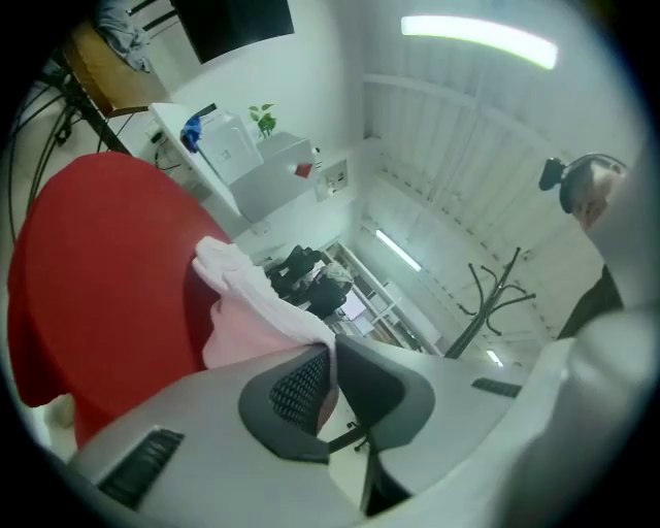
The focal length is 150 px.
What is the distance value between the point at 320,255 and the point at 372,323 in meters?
1.59

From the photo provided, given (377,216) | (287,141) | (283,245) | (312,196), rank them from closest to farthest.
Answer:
(287,141) → (312,196) → (283,245) → (377,216)

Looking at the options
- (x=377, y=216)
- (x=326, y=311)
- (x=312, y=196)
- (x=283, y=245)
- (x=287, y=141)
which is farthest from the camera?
(x=377, y=216)

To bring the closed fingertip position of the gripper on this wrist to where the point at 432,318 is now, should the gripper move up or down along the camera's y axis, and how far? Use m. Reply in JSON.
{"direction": "down", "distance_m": 1.303}

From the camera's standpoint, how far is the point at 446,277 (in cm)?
268.9

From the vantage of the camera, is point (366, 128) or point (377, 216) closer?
point (366, 128)

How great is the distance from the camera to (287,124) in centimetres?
130.2

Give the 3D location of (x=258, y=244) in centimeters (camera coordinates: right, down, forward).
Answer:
(-106.4, -25.1, 209.9)

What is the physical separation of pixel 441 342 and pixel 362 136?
4865mm

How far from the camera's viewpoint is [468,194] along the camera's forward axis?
144.2cm

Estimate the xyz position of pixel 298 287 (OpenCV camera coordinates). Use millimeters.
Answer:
(-525, 384, 2349)

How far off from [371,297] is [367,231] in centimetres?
189.0

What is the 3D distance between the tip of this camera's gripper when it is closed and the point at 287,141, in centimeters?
158.0

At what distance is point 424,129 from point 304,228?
87.45 inches

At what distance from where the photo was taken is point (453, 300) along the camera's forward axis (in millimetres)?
2817

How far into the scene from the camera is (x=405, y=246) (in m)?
3.30

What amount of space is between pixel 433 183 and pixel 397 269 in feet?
8.01

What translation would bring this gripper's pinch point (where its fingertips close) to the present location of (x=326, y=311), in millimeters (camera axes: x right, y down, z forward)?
(-76, 492, 1550)

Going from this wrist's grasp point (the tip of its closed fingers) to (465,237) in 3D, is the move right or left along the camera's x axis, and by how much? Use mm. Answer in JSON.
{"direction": "right", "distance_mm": 1815}

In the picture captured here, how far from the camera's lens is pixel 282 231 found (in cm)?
223.9

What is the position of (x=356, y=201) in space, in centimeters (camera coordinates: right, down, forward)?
(47.0, -120.8, 295.1)

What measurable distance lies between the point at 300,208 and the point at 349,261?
2.17 meters

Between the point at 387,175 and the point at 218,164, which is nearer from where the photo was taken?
the point at 218,164

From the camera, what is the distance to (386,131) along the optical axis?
1818 mm

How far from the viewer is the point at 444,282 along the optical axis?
277.6cm

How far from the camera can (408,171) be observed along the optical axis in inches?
79.65
